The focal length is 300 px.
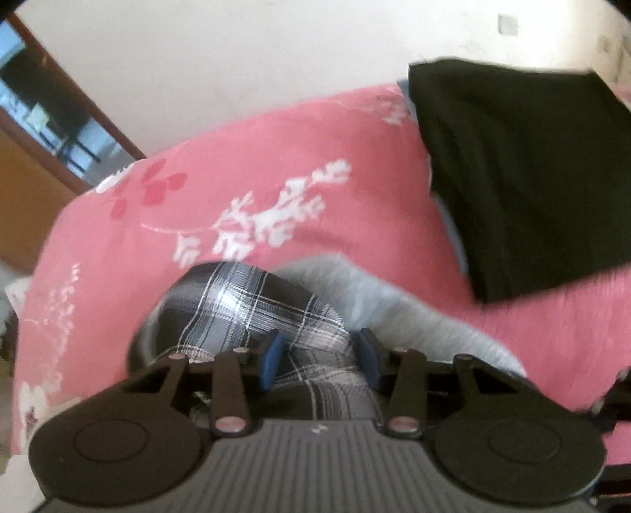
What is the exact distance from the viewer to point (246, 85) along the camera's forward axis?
3.369ft

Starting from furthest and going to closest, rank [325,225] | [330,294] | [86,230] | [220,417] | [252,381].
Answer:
[86,230]
[325,225]
[330,294]
[252,381]
[220,417]

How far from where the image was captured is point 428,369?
0.293 feet

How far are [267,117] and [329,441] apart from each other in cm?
32.6

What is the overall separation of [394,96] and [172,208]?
0.854ft

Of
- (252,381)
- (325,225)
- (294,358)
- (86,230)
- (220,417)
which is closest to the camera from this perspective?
(220,417)

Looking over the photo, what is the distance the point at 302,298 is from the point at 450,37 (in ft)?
4.002

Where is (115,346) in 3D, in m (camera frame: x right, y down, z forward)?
(-0.194, 0.073, 0.230)

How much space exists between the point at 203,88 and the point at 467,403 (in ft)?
4.403

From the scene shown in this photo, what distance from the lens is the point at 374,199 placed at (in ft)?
0.659

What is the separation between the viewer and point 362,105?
0.261m

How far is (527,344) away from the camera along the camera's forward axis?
0.381 feet

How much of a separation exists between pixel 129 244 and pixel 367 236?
265 mm

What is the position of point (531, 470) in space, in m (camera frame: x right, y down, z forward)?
(0.043, 0.040, 0.036)

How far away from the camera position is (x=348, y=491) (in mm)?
42

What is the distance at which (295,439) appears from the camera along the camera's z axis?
56mm

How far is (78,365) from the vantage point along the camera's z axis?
236mm

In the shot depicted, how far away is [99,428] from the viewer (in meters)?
0.048

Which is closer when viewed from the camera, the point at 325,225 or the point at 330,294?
the point at 330,294

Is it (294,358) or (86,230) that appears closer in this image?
(294,358)

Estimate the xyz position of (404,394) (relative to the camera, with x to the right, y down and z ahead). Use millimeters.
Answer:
(24, 33, 72)

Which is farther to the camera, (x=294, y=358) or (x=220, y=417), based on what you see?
(x=294, y=358)

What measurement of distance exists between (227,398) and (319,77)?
1.251 metres
